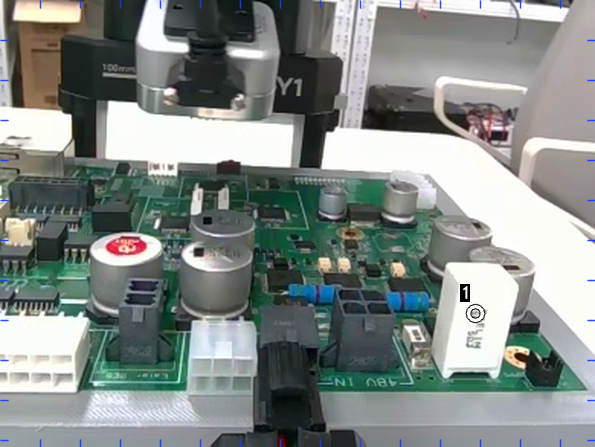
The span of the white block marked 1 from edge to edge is 17 millimetres.
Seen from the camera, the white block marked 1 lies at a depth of 147 millimetres.
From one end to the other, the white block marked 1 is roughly 29 millimetres.
